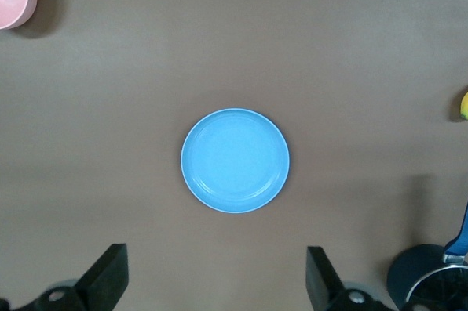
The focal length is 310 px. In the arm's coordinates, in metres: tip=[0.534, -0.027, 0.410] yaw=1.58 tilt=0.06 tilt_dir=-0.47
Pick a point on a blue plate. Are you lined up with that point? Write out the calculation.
Blue plate: pixel (235, 159)
Going straight down, the gripper lands at: (237, 138)
Offset right in the picture: about -0.004 m
Offset up in the picture: about -0.040 m
Picture right, in the arm's axes = (cos(yaw), sin(yaw)) = (cos(1.58), sin(1.58)) = (-0.009, 1.000)
Picture up, in the arm's axes = (-sin(yaw), cos(yaw)) = (-1.000, -0.009)
Move = offset right * picture right + offset up * picture up = -0.004 * (-0.009, 1.000) + (-0.040) * (-1.000, -0.009) = (0.040, -0.004) m
Goal = tip + move = (0.534, -0.027) + (0.040, -0.004) = (0.574, -0.031) m
Distance to move = sqrt(0.040^2 + (-0.004)^2) = 0.040 m
Lined up (within 0.02 m)? 0.040 >= 0.02, so no
